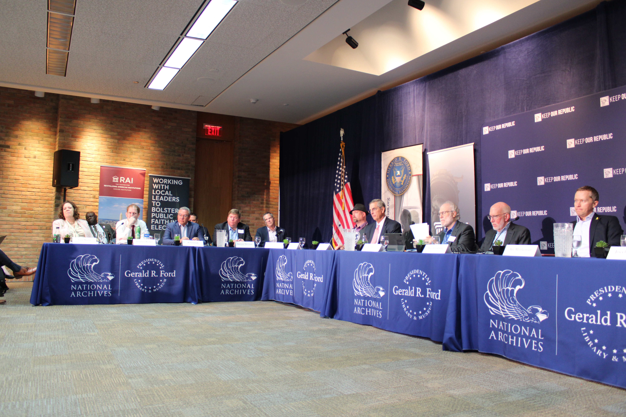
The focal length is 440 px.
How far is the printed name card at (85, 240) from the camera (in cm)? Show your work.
Opposite edges: (70, 240), (96, 240)
Actual span ≈ 28.6 cm
Span in pixels = 96 - 70 = 26 px
Distance = focal length · actual span / span in pixels = 440 · 28.6 / 26 = 484.0 cm
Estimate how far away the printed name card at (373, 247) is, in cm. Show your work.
Opposite edges: (362, 247), (381, 248)
Actual span ≈ 17.9 cm
Span in pixels = √((381 - 362)² + (248 - 247)²) = 19 px
Distance = focal length · actual span / span in pixels = 440 · 17.9 / 19 = 414.5 cm
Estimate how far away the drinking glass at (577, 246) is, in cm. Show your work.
Opposite edges: (576, 235), (578, 256)
Actual span ≈ 12.9 cm
Span in pixels = √((578 - 576)² + (256 - 235)²) = 21 px
Distance = focal length · actual span / span in pixels = 440 · 12.9 / 21 = 270.3 cm
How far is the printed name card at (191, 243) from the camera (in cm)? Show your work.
Opposite edges: (180, 242), (203, 243)
Actual span ≈ 28.3 cm
Span in pixels = √((203 - 180)² + (243 - 242)²) = 23 px
Distance = focal length · actual span / span in pixels = 440 · 28.3 / 23 = 541.4 cm
